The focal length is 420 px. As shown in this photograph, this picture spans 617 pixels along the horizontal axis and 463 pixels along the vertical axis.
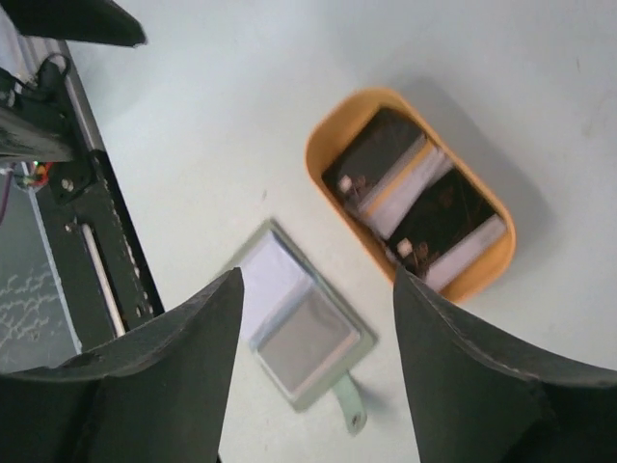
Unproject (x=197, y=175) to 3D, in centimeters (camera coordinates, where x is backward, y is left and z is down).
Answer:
(-46.4, 12.3, -6.3)

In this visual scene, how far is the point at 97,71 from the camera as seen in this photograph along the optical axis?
54.8 cm

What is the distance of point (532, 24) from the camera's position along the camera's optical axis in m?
0.336

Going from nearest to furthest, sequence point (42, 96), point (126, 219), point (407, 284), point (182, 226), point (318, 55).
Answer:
1. point (407, 284)
2. point (318, 55)
3. point (182, 226)
4. point (126, 219)
5. point (42, 96)

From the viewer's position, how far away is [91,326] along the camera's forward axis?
0.503m

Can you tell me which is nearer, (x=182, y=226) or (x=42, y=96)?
(x=182, y=226)

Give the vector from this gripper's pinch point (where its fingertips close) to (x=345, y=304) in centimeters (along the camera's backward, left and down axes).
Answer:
(-23.1, -3.1, 5.0)

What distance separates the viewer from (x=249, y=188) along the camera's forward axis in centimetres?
43.5

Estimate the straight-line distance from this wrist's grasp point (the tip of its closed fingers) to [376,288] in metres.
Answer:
0.231

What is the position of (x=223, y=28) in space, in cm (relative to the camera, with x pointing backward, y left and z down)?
(-46.8, 9.6, -22.8)

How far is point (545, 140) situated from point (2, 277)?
677 millimetres

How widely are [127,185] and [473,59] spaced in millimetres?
403

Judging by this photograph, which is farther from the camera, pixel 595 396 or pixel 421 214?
pixel 421 214

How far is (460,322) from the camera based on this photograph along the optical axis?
0.312ft

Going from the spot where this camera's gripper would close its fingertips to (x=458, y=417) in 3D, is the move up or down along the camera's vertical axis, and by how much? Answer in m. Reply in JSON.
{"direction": "down", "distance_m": 0.020}

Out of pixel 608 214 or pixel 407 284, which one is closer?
pixel 407 284

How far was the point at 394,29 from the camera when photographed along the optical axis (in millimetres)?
385

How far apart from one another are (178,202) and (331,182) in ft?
0.630

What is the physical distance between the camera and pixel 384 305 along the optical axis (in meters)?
0.366

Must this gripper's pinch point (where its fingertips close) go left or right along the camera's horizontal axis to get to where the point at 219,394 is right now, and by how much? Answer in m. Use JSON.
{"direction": "left", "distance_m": 0.028}

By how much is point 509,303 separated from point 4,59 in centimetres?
74.8

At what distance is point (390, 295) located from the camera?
0.365m

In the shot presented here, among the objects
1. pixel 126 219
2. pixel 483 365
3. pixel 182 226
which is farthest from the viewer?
pixel 126 219

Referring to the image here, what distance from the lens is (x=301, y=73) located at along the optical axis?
1.383ft

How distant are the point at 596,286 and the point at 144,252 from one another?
1.460 ft

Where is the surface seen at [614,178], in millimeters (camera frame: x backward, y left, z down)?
(-302, -230, -40)

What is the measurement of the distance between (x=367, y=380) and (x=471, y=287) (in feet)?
0.411
